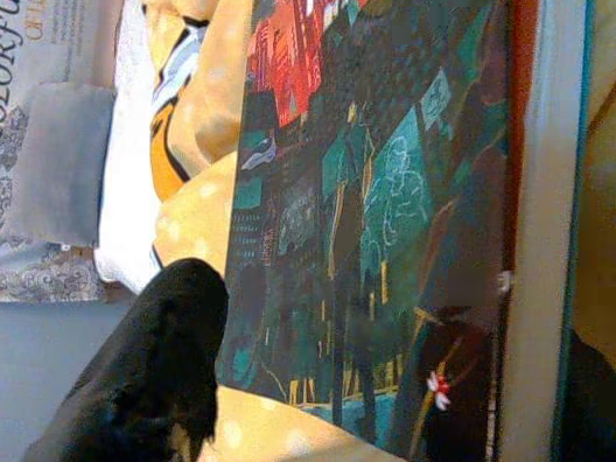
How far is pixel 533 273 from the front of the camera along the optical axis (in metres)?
0.06

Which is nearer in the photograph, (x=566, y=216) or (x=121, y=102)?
(x=566, y=216)

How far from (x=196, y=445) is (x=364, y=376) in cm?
4.0

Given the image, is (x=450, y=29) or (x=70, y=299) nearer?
(x=450, y=29)

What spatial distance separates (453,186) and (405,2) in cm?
5.2

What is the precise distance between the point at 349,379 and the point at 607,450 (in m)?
0.05

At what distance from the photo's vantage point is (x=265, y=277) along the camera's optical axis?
16.0 centimetres

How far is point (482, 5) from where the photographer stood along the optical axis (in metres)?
0.07

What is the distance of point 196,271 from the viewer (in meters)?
0.09

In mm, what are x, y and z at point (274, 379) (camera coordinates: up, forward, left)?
(-45, 142, 10)

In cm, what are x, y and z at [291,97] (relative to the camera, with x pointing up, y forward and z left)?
(4.7, 16.9, 0.6)

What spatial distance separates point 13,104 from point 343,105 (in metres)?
1.30

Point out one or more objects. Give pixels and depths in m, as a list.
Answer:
- book (380, 203): 0.104 m

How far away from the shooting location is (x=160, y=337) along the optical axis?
7.2cm

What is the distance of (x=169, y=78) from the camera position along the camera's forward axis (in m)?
0.30

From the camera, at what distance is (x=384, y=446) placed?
0.08m

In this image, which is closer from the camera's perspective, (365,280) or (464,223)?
(464,223)

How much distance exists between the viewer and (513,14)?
0.219ft
